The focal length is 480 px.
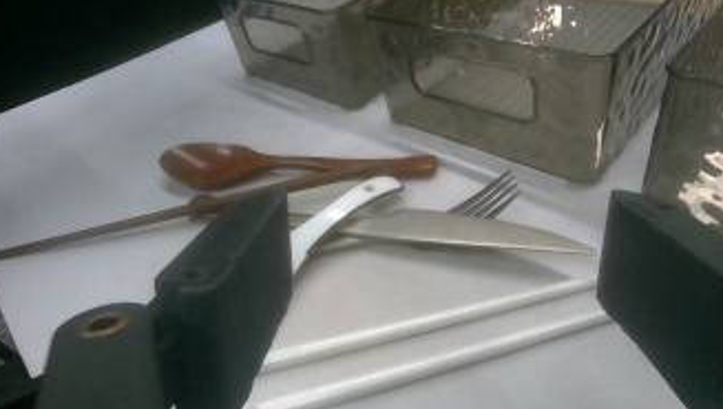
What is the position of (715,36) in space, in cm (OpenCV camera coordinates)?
(16.8, -8.0, 21.1)

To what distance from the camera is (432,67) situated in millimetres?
279

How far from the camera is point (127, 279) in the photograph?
0.272 metres

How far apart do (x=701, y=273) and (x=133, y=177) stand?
13.84 inches

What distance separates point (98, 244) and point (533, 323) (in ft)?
0.831

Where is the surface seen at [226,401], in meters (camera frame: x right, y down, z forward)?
(-0.019, 0.029, 0.073)

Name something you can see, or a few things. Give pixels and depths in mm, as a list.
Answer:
- knife (465, 231): 227 mm
- fork (494, 193): 260 mm

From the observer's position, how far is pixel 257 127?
37.2 cm

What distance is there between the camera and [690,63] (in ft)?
0.641

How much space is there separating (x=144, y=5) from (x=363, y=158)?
1.140 meters

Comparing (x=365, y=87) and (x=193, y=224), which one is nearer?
(x=193, y=224)

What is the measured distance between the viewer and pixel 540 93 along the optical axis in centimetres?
23.2

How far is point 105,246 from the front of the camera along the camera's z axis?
29.8cm

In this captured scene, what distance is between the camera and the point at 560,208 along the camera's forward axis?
9.57 inches

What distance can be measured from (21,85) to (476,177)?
3.959 ft

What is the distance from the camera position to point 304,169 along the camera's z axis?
0.306 m

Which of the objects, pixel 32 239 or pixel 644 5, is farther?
pixel 644 5
